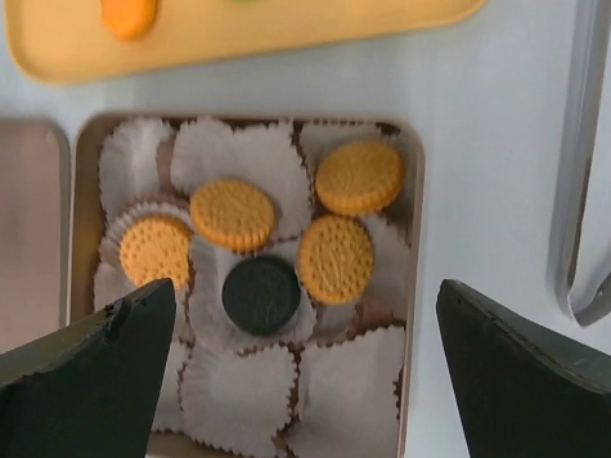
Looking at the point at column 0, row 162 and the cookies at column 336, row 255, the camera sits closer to the cookies at column 336, row 255.
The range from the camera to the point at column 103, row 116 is 27.0 cm.
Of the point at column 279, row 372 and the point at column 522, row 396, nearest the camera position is the point at column 522, row 396.
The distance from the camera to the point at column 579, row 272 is 27.0 cm.
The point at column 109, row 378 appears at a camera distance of 10.5 cm.
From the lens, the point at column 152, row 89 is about 32.0 cm away.
